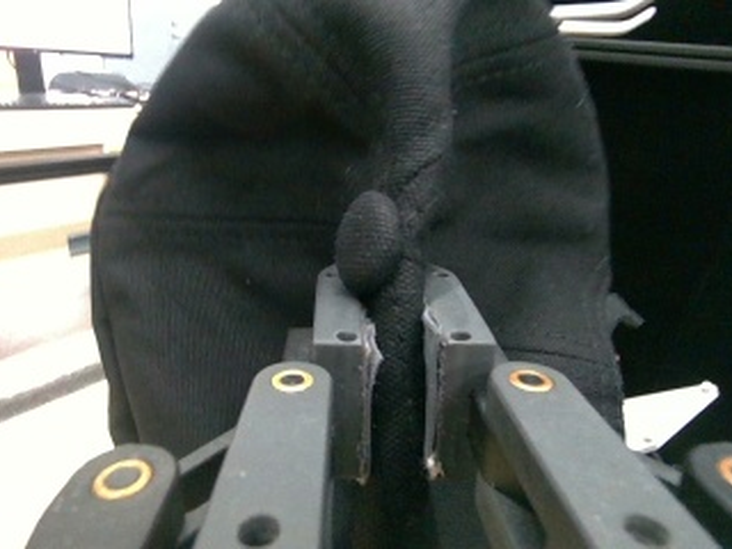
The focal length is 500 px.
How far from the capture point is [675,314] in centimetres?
112.1

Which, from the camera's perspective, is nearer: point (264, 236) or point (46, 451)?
point (264, 236)

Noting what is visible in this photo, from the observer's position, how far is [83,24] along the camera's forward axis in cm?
152.2

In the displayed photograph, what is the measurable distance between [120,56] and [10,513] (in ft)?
5.45

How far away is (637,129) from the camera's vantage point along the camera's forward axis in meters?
1.05

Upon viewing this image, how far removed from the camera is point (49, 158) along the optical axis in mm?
1044

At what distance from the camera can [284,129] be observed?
0.16 m

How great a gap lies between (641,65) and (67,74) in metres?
1.83

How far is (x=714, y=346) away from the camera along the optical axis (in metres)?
1.09

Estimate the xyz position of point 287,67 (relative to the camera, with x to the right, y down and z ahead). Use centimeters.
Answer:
(-2.3, -6.0, 14.3)

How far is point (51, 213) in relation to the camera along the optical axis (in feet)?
4.28

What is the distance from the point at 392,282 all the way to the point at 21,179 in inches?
45.30

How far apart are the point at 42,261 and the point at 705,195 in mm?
1621

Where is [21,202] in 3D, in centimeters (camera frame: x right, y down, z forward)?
(-90.4, -18.9, 123.5)

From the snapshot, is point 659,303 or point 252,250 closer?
point 252,250

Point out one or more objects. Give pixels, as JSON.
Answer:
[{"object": "crown button", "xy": [369, 241]}, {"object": "cap", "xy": [248, 172]}]

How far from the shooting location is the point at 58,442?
18.44 inches
